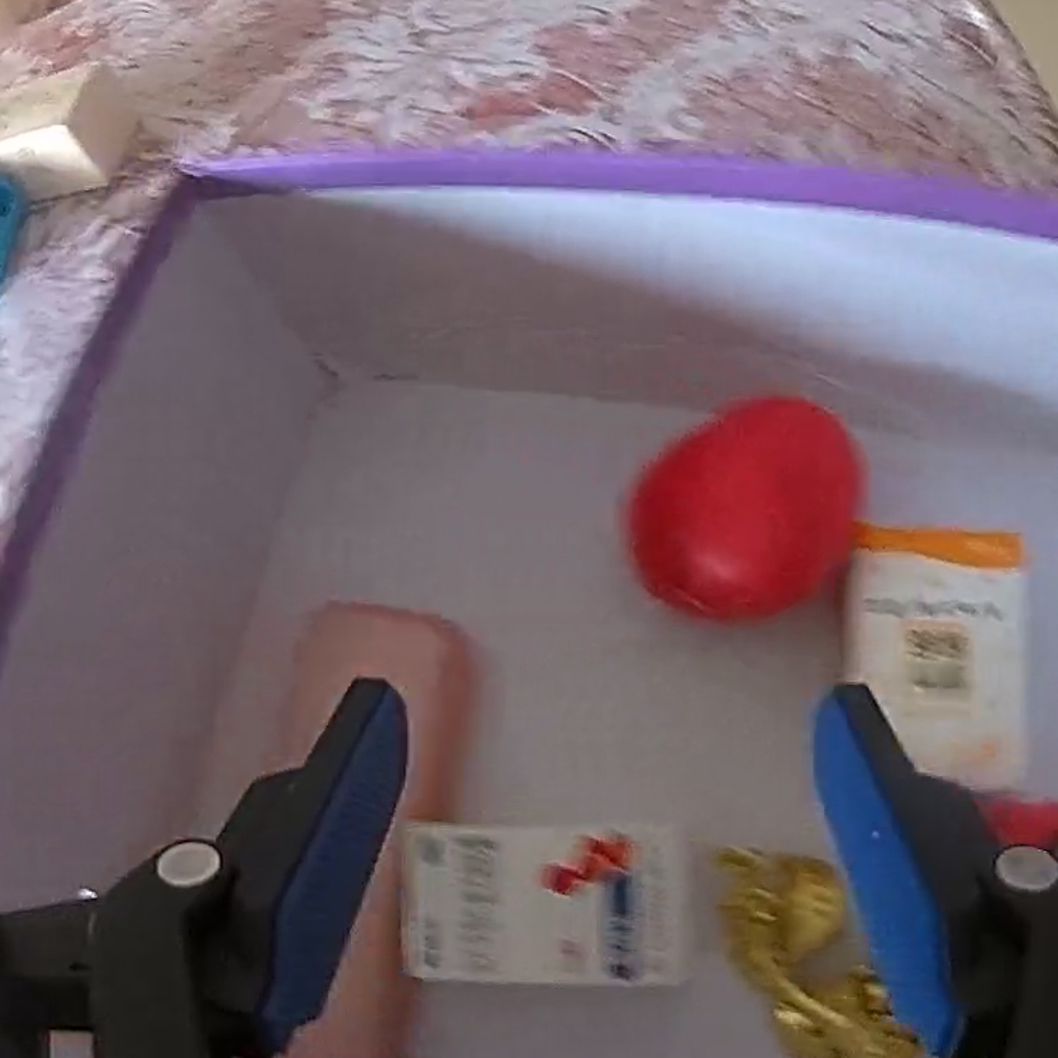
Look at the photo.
Which side of the image centre is crowded by the gold trinket, right or left?
Right
Pulling the white-and-orange packet @ [936, 648] toward the side edge of the photo it's closest to: right or left?
Right
To grab the purple box @ [738, 186], should the gripper move toward the left or right side of the image?
Right
For someone being photographed and looking back at this camera, is the beige box @ [65, 127] on their right or left?
Right
To find the red heart in a copy of this photo flipped top-to-bottom, should you look on the right or left?
Right
